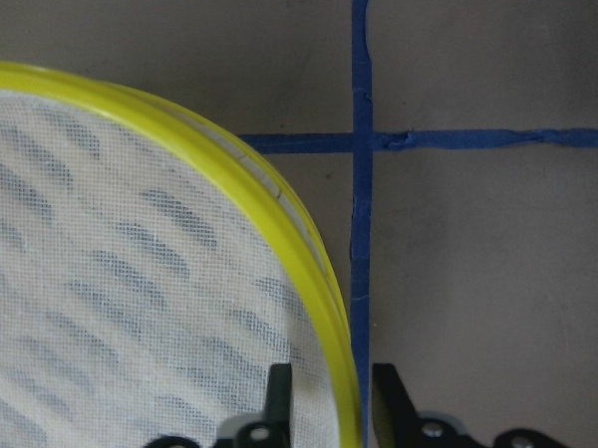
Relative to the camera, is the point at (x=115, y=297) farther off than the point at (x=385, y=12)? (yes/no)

No.

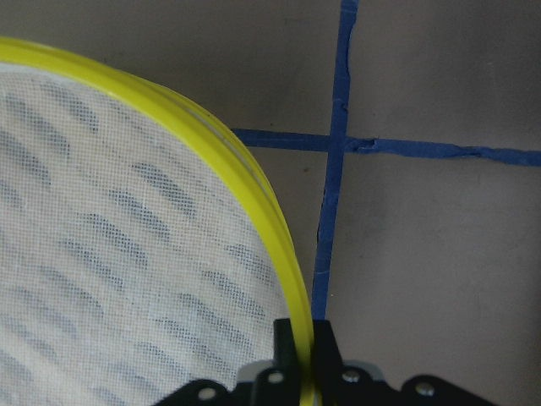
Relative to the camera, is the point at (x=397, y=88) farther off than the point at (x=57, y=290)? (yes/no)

Yes.

